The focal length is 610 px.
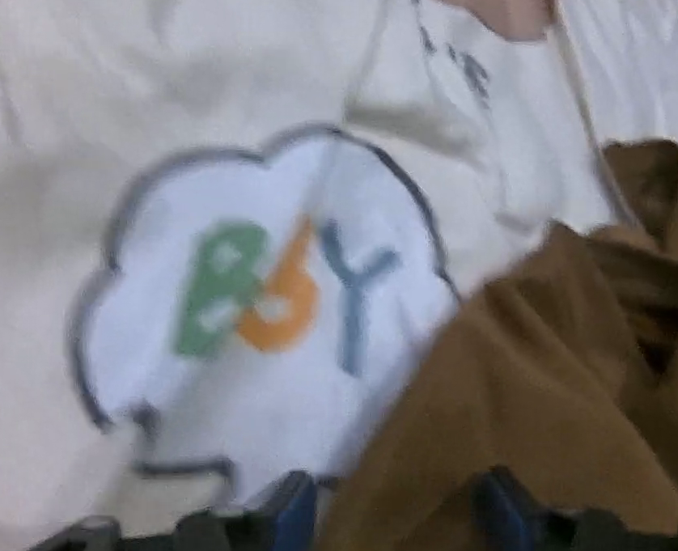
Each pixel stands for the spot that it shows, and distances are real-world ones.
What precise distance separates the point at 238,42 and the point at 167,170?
0.168 ft

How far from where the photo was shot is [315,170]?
0.590ft

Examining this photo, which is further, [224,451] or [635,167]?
[635,167]

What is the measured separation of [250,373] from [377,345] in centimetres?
4.2

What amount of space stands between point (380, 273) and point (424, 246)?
0.022m

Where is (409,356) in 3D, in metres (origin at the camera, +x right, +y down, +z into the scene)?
(0.021, 0.025, 0.179)

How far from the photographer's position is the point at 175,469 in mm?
131

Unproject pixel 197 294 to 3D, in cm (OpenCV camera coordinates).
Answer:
(-3.6, 0.4, 14.8)

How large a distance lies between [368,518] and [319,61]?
0.462 ft

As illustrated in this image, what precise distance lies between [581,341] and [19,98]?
0.190 metres

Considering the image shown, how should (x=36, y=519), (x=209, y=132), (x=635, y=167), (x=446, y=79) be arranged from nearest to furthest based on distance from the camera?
1. (x=36, y=519)
2. (x=209, y=132)
3. (x=446, y=79)
4. (x=635, y=167)

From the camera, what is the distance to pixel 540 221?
23.2 cm

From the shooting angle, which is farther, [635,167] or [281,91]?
[635,167]

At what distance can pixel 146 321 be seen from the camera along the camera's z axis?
0.455 ft

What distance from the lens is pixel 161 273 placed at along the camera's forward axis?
0.475 ft

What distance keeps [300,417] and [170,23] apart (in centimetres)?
12.1

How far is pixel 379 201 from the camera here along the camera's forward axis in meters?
0.193

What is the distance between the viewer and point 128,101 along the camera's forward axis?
15.2 cm

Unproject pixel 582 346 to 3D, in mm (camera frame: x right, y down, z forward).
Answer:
(83, 24, 193)

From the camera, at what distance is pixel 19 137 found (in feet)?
0.435

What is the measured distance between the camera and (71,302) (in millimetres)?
130

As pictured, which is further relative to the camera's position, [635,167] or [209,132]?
[635,167]

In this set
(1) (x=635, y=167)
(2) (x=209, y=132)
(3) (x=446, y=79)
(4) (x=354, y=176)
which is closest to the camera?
(2) (x=209, y=132)
